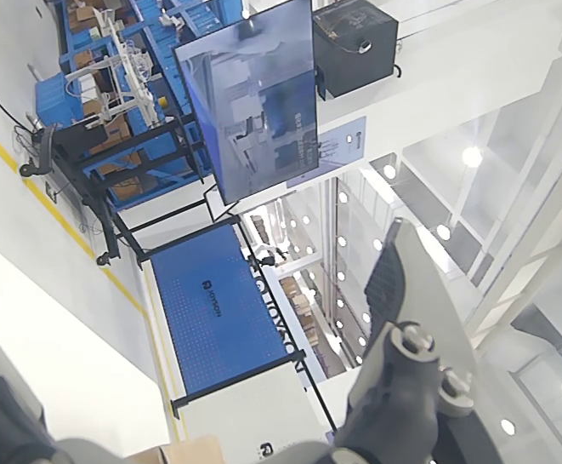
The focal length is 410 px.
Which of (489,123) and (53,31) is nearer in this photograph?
(53,31)

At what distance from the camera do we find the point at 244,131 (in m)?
2.766

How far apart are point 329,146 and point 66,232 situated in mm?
2338

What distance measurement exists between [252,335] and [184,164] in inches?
60.93

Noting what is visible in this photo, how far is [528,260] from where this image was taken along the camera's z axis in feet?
16.774

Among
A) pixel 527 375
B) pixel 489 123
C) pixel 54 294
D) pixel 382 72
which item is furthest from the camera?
pixel 527 375

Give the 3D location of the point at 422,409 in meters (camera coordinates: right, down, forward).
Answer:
(0.024, 0.031, 0.077)

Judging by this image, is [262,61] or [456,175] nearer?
[262,61]

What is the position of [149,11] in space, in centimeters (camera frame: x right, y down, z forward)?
(-128.5, -220.7, 377.1)

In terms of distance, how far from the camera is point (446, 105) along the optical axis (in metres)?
3.989

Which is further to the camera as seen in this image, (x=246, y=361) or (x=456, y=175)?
(x=456, y=175)

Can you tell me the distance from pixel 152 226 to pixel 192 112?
1.679m

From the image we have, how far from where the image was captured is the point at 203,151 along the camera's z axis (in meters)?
2.881

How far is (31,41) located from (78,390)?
349.9 cm

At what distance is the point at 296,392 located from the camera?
10.691 feet

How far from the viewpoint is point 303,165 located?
3.321 metres

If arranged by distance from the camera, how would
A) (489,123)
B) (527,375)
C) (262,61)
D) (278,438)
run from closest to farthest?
(262,61) → (278,438) → (489,123) → (527,375)

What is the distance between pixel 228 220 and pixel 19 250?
2.525 meters

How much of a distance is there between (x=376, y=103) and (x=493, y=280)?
3051 millimetres

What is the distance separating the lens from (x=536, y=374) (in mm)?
5824

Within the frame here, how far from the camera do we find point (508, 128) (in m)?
4.727

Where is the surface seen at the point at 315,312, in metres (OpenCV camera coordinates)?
(0.496, 1.191, 6.337)

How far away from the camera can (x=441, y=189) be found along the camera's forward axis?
5402 millimetres
